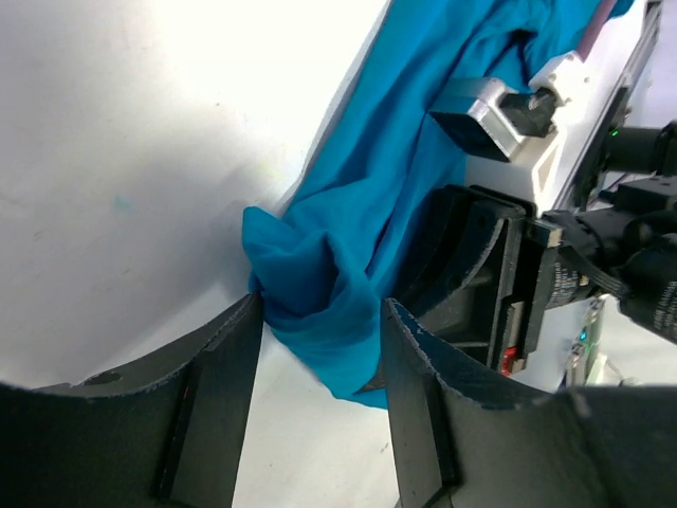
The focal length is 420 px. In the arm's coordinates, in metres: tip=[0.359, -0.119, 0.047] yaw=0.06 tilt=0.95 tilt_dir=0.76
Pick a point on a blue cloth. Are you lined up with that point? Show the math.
Blue cloth: pixel (325, 259)
Where the gripper would land if it went straight down: (284, 290)
Gap right in the image ~ 0.015 m
Gap up in the image ~ 0.011 m
Image right, in the arm's axes = (cos(yaw), sin(yaw)) = (cos(0.06), sin(0.06)) = (0.998, 0.060)
Image up, in the arm's axes = (-sin(yaw), cos(yaw)) = (-0.060, 0.998)
Move = gap right * image right + gap up * image up = 0.015 * (0.998, 0.060) + 0.011 * (-0.060, 0.998) = (0.014, 0.012) m
Target = tip + move = (0.359, -0.119) + (0.014, 0.012) = (0.373, -0.107) m
Distance to move = sqrt(0.014**2 + 0.012**2) = 0.018 m
Lined up (within 0.02 m)? 0.018 < 0.02, so yes
